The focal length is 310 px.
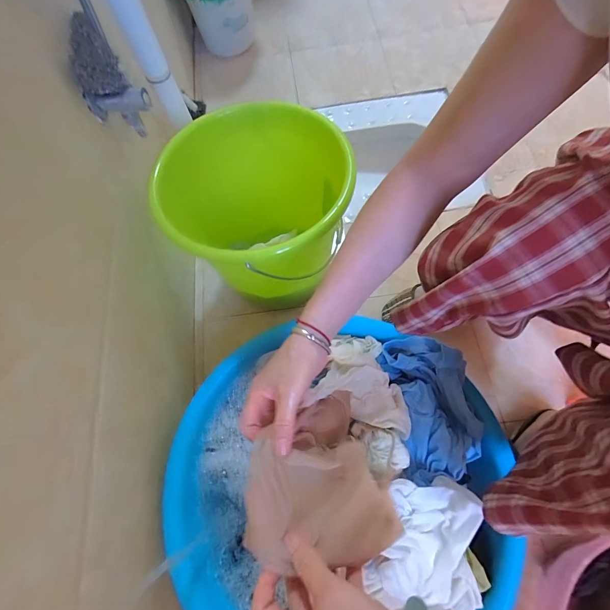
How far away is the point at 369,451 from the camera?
0.434m

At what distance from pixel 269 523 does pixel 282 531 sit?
0.048 feet

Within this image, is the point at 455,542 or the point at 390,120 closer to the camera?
the point at 455,542

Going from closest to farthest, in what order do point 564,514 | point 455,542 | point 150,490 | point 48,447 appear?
point 564,514 < point 48,447 < point 455,542 < point 150,490

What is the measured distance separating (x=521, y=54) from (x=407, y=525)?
18.50 inches

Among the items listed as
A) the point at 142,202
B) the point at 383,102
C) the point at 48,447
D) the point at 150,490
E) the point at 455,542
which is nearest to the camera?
the point at 48,447

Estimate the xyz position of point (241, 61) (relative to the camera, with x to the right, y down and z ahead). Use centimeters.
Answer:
(-22.0, -84.0, 108.1)

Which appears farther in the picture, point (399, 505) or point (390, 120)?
point (390, 120)

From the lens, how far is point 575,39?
0.193 metres

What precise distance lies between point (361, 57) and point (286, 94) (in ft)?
0.912

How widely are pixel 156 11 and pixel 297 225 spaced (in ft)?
2.215

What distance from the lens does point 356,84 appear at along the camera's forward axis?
0.987 metres

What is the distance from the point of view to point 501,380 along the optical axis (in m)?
0.635

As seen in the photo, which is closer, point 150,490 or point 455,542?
point 455,542

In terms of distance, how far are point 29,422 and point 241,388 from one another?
27.9 cm

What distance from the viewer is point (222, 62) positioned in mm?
1056

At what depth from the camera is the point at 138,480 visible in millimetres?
435

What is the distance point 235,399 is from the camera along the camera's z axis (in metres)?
0.522

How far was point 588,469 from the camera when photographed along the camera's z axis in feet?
0.870

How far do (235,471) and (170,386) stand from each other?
199mm

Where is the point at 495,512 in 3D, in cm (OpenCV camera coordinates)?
(20.4, 22.1, 32.6)

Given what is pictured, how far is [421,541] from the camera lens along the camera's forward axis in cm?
36.6

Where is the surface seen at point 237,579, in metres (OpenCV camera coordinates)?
(-0.096, 0.391, 0.438)
